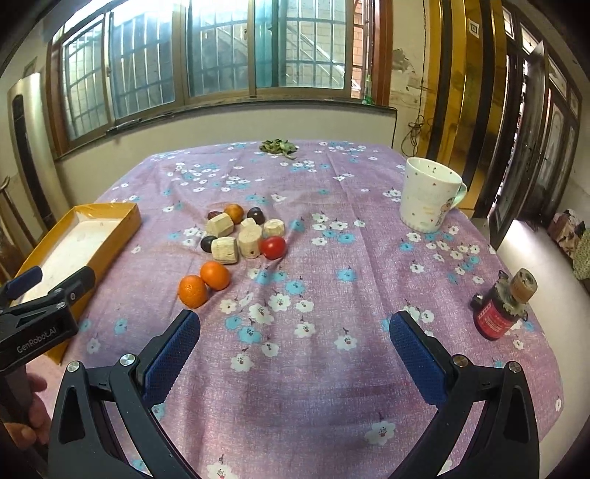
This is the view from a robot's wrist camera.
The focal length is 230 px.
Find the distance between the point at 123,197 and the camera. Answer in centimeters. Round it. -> About 45 cm.
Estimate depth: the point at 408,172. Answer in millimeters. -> It's about 307 mm away.
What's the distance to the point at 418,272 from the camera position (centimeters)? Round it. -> I'd estimate 27 cm.
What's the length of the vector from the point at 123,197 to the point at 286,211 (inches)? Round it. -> Close to 17 in.
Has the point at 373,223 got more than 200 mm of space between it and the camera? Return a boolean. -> True
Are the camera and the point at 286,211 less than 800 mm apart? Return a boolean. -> True
